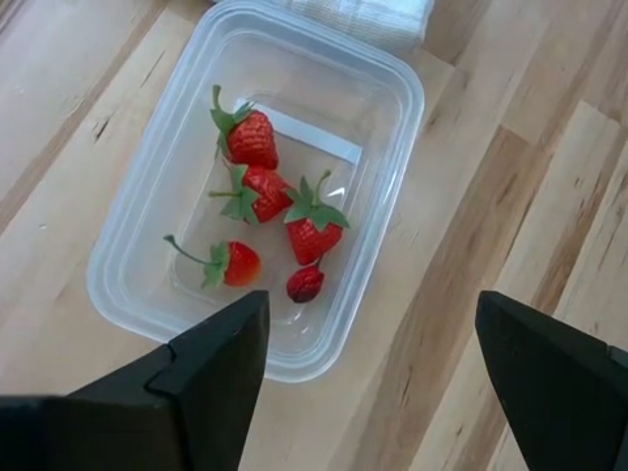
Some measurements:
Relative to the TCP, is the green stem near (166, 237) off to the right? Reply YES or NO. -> NO
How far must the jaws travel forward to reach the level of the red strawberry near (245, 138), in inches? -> 5.4 in
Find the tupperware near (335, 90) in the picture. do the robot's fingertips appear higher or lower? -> Lower
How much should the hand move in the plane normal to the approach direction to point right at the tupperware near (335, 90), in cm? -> Left 1.6 cm, then up 5.2 cm
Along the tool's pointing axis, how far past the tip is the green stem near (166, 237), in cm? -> 13.0 cm
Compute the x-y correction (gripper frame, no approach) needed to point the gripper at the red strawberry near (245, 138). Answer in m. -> Left 0.063 m, then up 0.029 m
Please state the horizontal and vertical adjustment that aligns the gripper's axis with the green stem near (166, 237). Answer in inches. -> Left 4.4 in, then down 1.0 in
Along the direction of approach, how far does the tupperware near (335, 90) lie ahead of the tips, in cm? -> 19.3 cm
